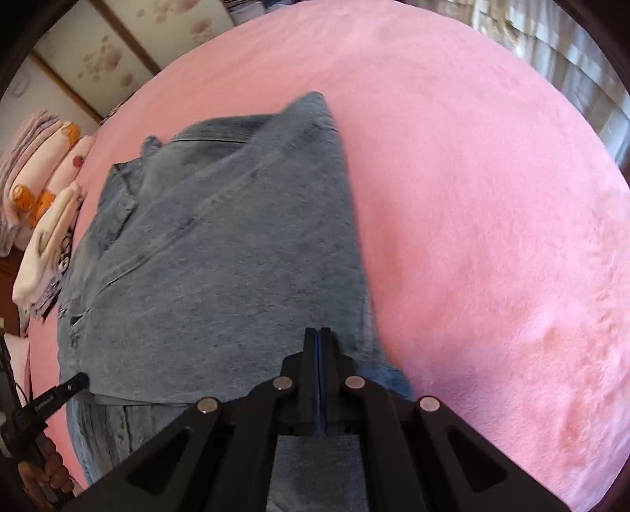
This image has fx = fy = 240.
Please tell me the depth of the point at (492, 341) as seen from the camera. approximately 3.8 inches
Where along the depth axis is the point at (402, 222), counting from the camera? approximately 5.1 inches
Could you estimate how far the point at (205, 136) is from the camera? approximately 7.3 inches
What's the as-the-crow-flies distance from the point at (241, 309) to the point at (205, 136)? approximately 6.7 inches
Would you say the point at (329, 100) lies more than 12 inches from where the camera is? no
